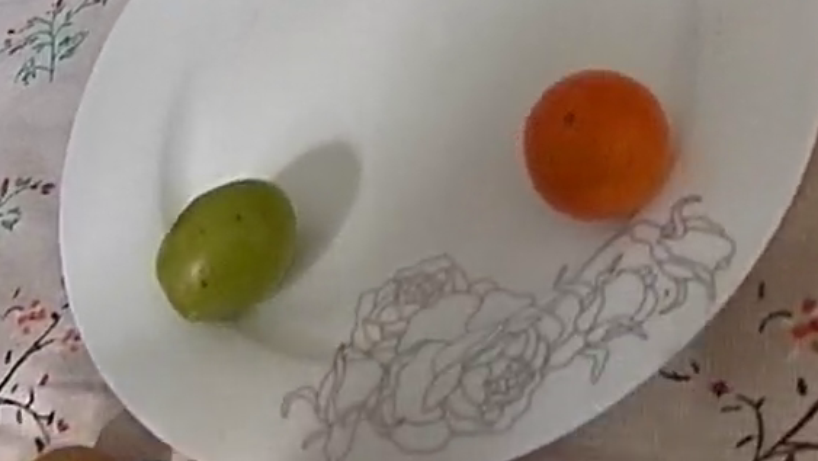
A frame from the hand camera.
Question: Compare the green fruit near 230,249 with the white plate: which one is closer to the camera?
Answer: The green fruit is closer to the camera.

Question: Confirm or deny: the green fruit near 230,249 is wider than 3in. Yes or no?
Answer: No.

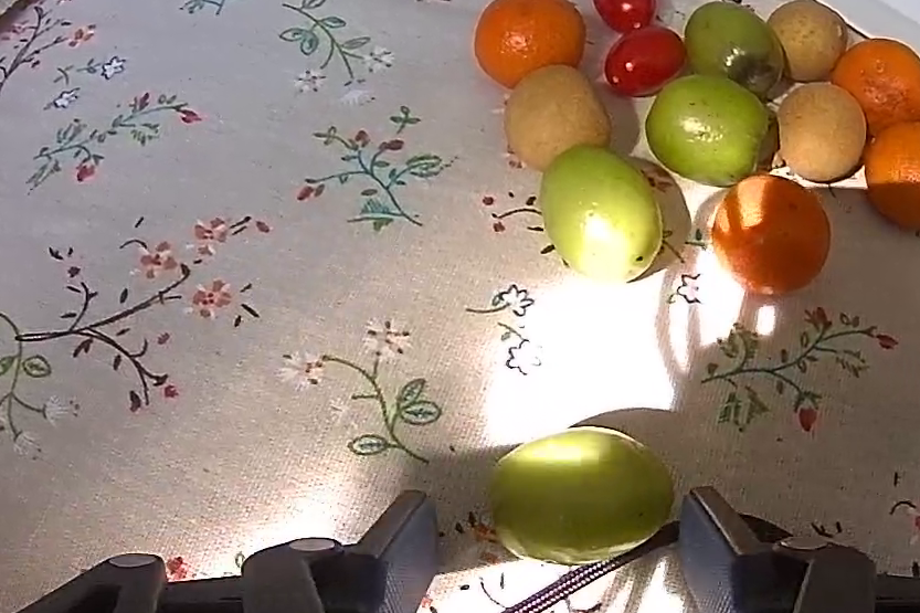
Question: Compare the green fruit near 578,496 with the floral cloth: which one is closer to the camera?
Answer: The green fruit is closer to the camera.

